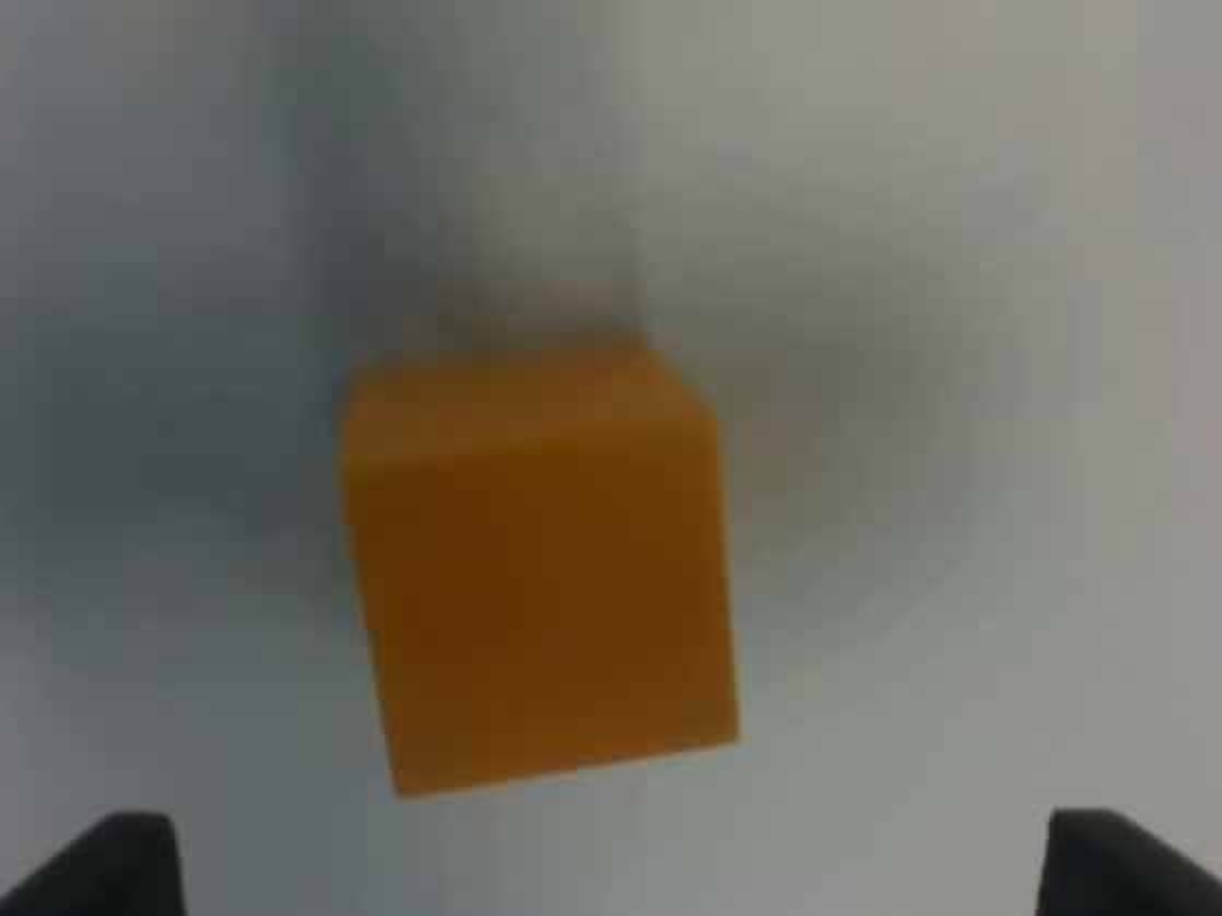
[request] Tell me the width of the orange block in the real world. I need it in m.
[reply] 0.038 metres
